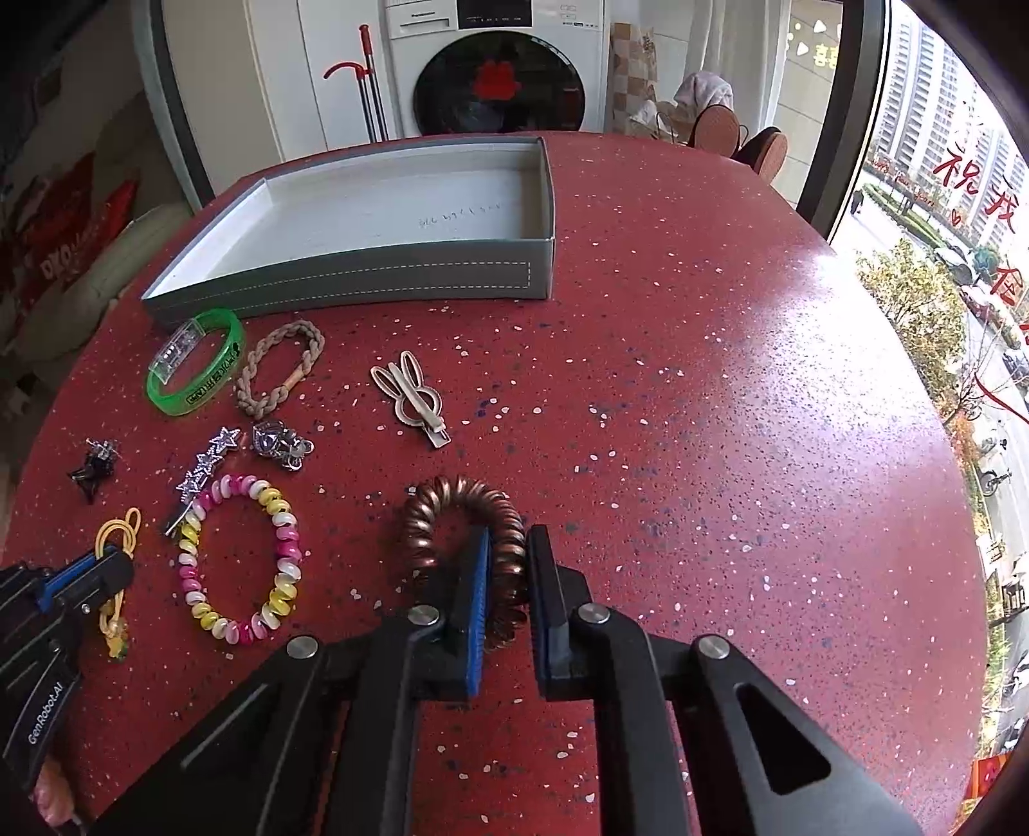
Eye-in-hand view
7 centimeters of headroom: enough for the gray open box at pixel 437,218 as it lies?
yes
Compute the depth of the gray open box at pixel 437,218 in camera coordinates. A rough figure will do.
24 centimeters
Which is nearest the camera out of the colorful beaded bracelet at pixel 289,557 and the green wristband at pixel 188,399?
the colorful beaded bracelet
